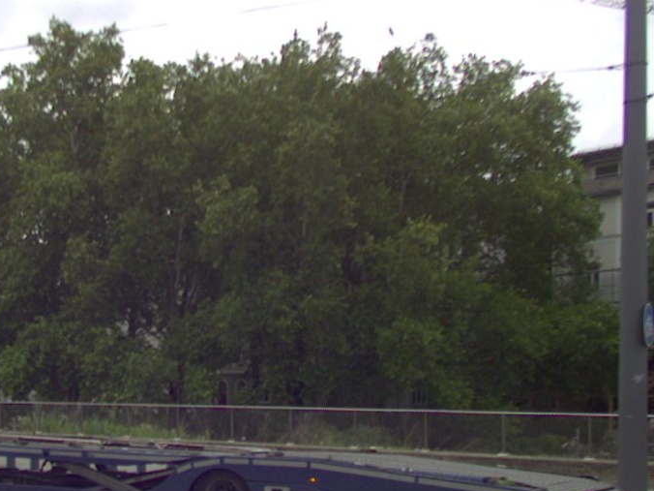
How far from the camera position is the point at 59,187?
51613mm

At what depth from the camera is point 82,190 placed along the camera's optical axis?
177 feet

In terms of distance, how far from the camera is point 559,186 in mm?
55893

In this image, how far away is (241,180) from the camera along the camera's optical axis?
50.0 m

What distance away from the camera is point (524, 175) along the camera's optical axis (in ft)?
193

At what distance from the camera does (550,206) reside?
53.5 m

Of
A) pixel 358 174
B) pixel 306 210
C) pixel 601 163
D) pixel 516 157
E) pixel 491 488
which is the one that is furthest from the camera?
pixel 601 163

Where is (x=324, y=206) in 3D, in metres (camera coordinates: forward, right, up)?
(46.49, -0.27, 1.72)

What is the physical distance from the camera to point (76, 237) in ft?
174

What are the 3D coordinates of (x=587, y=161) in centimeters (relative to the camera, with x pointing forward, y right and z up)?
(7133, 1642, 509)

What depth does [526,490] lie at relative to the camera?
8.87 metres

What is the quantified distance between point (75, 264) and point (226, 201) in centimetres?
983

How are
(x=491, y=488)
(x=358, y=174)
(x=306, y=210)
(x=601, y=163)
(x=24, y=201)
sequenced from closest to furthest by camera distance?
1. (x=491, y=488)
2. (x=306, y=210)
3. (x=358, y=174)
4. (x=24, y=201)
5. (x=601, y=163)

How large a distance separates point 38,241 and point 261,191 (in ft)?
52.4

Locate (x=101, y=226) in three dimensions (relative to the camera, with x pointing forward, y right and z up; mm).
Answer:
(57961, -13554, 1335)

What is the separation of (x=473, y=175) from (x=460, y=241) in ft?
16.6

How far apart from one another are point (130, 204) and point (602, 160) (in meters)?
32.2

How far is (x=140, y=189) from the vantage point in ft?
175

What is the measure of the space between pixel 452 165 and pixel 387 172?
3651 mm

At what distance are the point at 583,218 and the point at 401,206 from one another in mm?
10199

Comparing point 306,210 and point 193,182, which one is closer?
point 306,210

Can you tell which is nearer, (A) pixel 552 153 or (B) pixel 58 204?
(B) pixel 58 204

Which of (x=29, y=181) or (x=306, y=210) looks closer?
(x=306, y=210)
